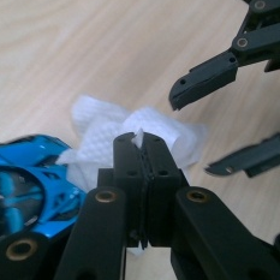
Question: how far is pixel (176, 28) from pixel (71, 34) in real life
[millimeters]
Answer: 104 mm

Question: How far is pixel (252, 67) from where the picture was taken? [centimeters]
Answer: 27 cm

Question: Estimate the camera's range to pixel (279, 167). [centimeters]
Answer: 23 cm

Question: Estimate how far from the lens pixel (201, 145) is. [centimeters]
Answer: 21 cm

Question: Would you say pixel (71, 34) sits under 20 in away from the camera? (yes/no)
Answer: yes

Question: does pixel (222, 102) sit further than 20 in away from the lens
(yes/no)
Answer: no

